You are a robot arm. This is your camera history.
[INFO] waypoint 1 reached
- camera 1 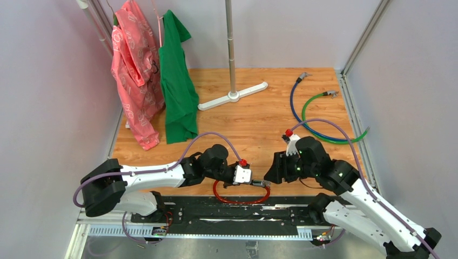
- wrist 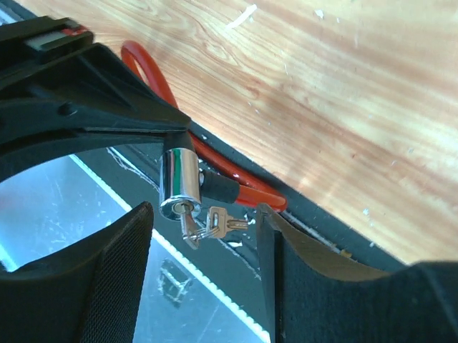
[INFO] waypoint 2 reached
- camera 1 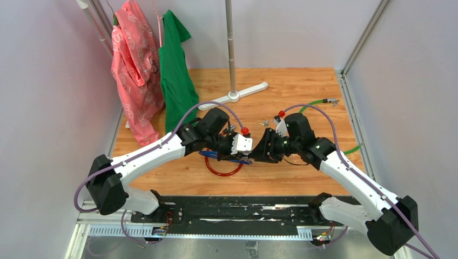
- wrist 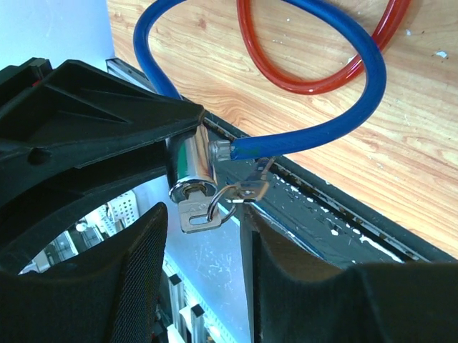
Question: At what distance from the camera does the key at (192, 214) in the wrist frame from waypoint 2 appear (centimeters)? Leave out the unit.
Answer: 14.3

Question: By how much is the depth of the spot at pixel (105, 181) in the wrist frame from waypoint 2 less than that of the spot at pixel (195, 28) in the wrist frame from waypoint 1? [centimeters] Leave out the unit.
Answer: 14.4

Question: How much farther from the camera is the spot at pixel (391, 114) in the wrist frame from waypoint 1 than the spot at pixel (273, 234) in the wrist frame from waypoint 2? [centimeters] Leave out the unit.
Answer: 13.0

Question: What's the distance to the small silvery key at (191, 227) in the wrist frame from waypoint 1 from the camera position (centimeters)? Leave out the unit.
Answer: 16.4

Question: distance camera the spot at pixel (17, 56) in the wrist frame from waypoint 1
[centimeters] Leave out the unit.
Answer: 15.6

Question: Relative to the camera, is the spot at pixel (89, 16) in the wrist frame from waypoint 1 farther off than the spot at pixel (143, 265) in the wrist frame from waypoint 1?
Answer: Yes.

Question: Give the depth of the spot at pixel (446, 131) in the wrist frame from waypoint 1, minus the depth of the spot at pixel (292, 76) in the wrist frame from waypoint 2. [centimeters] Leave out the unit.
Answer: -8.5

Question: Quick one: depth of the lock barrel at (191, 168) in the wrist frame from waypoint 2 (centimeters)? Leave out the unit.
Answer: 14.8

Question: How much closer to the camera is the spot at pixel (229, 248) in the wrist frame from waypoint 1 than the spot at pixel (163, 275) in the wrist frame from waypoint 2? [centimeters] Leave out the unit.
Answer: 56.4

